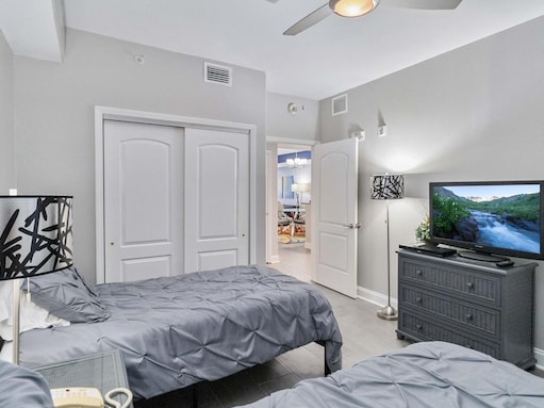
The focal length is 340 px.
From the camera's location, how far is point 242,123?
3828 millimetres

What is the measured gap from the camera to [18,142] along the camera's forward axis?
2785 mm

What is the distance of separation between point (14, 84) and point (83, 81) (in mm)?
507

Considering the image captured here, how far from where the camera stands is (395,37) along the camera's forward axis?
10.1 ft

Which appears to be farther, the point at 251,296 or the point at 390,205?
the point at 390,205

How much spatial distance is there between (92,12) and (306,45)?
1814mm

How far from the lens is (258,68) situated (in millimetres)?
3839

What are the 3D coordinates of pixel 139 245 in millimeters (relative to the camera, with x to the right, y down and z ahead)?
(-1298, 409, 3346)

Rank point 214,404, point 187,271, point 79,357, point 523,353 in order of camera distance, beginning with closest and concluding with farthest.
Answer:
point 79,357, point 214,404, point 523,353, point 187,271

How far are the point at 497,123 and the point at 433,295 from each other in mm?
1600

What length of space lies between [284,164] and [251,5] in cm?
997

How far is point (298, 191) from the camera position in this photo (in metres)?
11.3

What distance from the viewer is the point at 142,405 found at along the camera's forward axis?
2162 mm

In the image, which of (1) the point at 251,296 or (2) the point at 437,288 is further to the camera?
(2) the point at 437,288

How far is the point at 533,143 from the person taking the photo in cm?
276

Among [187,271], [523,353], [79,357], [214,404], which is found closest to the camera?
[79,357]

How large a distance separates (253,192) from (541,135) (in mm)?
2654

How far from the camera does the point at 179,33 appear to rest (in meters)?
3.03

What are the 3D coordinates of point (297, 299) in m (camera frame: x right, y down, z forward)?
(0.18, 0.67, 2.38)

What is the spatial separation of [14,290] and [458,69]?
148 inches

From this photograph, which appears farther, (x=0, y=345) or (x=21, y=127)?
(x=21, y=127)

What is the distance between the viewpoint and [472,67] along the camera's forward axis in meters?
3.18

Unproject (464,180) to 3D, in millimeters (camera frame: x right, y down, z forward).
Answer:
(1826, -220, 3246)
